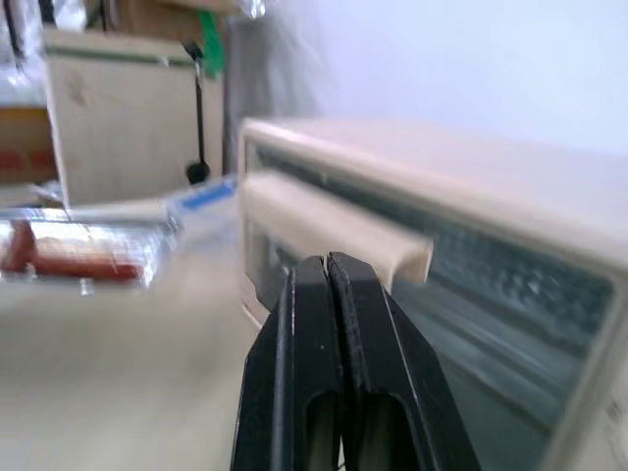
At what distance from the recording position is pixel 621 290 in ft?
0.465

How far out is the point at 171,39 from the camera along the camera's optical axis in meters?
0.892

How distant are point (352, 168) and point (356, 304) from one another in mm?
167

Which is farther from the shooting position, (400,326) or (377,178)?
(377,178)

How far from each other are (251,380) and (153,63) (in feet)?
3.165

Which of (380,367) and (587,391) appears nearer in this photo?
(380,367)

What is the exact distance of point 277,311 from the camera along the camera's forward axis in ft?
0.250

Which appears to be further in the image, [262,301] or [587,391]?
[262,301]

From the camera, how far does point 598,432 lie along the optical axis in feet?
0.528

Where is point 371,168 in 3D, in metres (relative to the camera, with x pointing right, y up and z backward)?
(0.035, 0.037, -0.216)

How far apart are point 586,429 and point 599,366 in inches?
1.26

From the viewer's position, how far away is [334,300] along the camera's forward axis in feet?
0.241

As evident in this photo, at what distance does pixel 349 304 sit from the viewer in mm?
70

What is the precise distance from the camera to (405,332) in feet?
0.224

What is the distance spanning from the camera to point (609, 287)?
0.148 meters

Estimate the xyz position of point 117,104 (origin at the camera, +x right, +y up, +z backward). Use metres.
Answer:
(-0.422, 0.288, -0.846)

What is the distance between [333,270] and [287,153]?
211mm

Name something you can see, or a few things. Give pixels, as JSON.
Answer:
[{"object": "handle", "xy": [334, 220]}]
